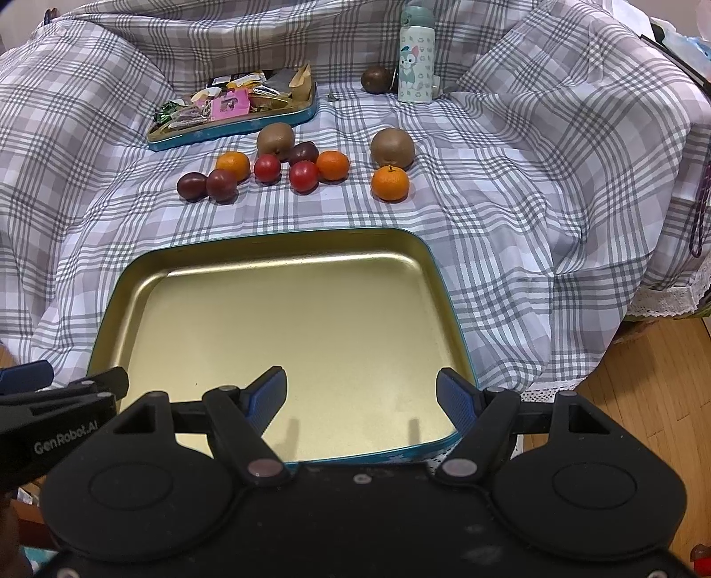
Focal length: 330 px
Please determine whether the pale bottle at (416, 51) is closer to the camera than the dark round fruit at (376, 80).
yes

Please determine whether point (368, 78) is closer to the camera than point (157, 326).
no

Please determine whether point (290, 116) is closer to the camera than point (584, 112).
no

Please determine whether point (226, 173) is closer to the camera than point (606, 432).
no

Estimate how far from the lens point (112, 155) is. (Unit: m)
0.421 metres

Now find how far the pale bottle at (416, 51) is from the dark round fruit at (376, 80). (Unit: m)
0.106 metres

